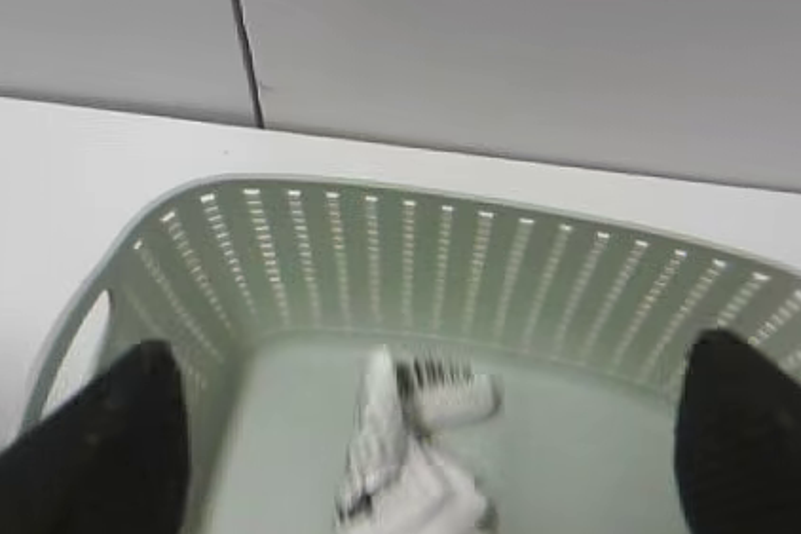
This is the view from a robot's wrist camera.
> Quick one: lateral offset from the jaws to the crumpled white paper @ <407, 493>?
0.7 centimeters to the left
> How far must the end effector move forward until its tips are level with the crumpled white paper @ <407, 493>?
around 11.2 centimeters
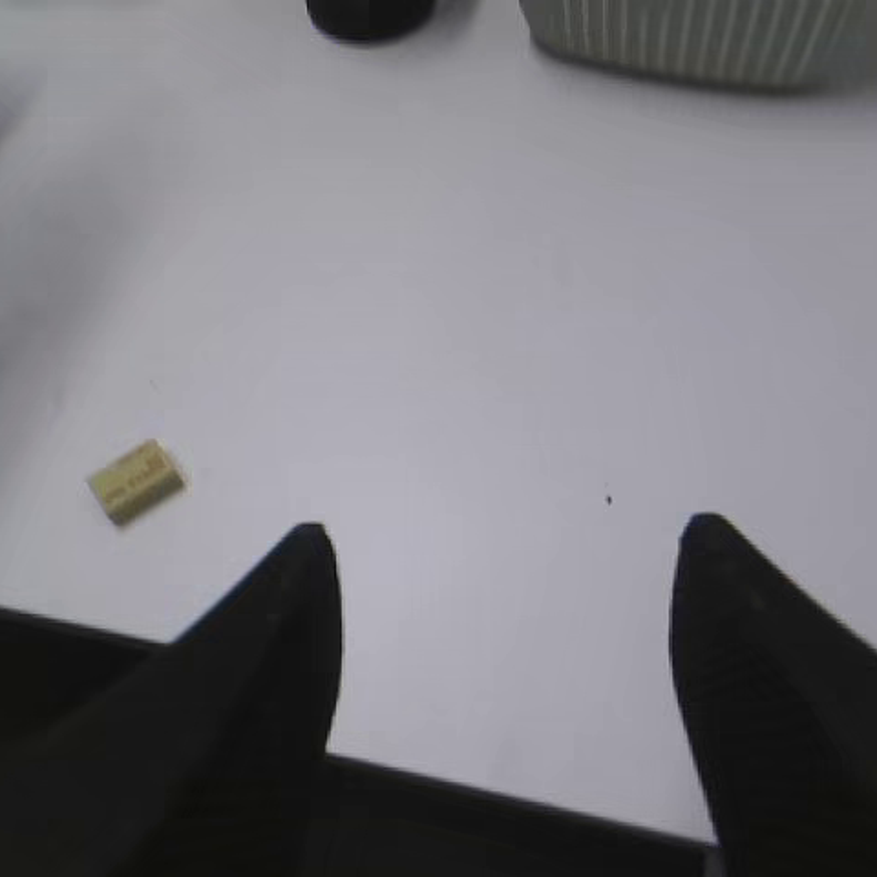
> Quick one: lateral offset from the jaws to the basket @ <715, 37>?
10.7 centimeters to the right
> How far must the end effector move forward until its tips are level with the basket?
around 37.2 centimeters
